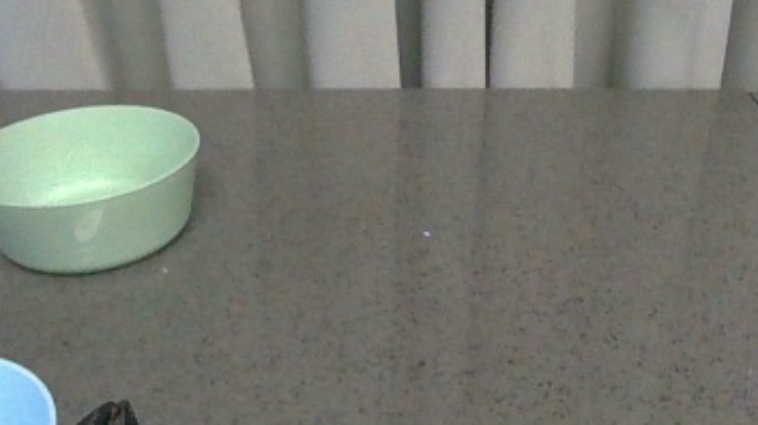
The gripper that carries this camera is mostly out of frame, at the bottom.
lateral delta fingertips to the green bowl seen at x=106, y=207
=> Close to 5.4 inches left.
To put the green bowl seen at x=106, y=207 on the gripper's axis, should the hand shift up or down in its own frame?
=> The gripper should go down.
